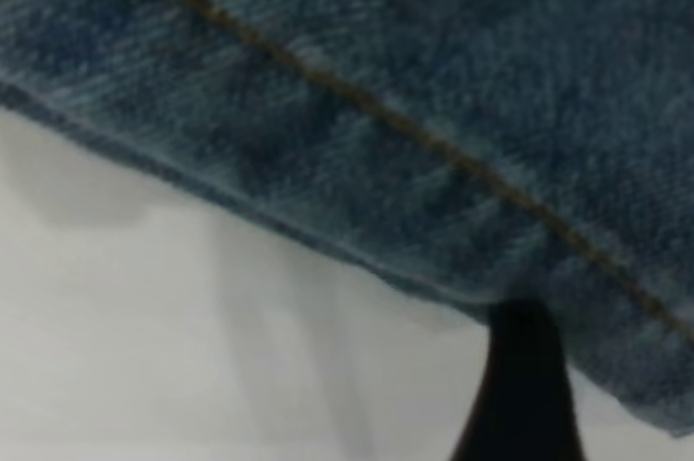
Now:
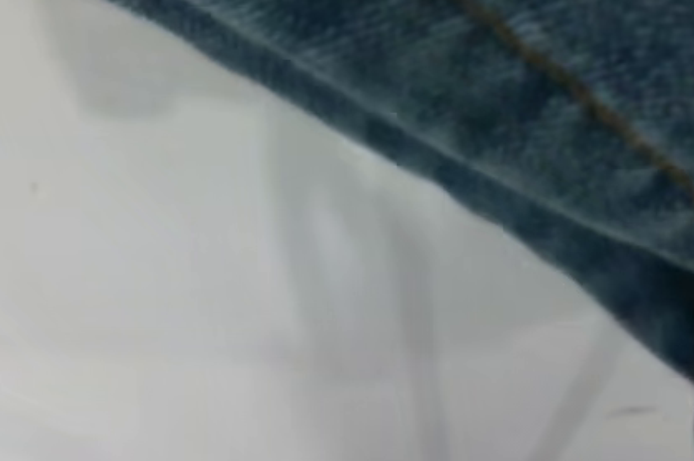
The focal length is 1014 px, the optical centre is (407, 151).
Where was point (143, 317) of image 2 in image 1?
[94, 415]
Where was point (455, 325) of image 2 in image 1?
[433, 408]
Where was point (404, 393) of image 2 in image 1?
out of view
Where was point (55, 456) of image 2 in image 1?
out of view
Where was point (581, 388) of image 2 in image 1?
out of view
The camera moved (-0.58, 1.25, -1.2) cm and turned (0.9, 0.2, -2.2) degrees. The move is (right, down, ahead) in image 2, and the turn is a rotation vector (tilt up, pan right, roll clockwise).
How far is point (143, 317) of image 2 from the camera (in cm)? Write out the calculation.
Same point in image 1: (94, 415)
Lens distortion: small
Corrected for the turn = (94, 415) rotated by (-0.9, -0.2, 2.2) degrees = (79, 420)
Shift in y = 420 − 317 = 103 px
Pixels from centre = 420 − 151 = 269 px
Depth = (focal length × move down − pixels from centre × move ahead) / shift = (1014 × 1.25 − 269 × (-1.2)) / 103 = (1267.5 − (-322.8)) / 103 = 1590.3 / 103 = 15.4 cm
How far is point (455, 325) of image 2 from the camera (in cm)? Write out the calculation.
Same point in image 1: (433, 408)
Lens distortion: small
Corrected for the turn = (433, 408) rotated by (-0.9, -0.2, 2.2) degrees = (419, 426)
Shift in y = 426 − 325 = 101 px
Pixels from centre = 426 − 151 = 275 px
Depth = (focal length × move down − pixels from centre × move ahead) / shift = (1014 × 1.25 − 275 × (-1.2)) / 101 = (1267.5 − (-330)) / 101 = 1597.5 / 101 = 15.8 cm
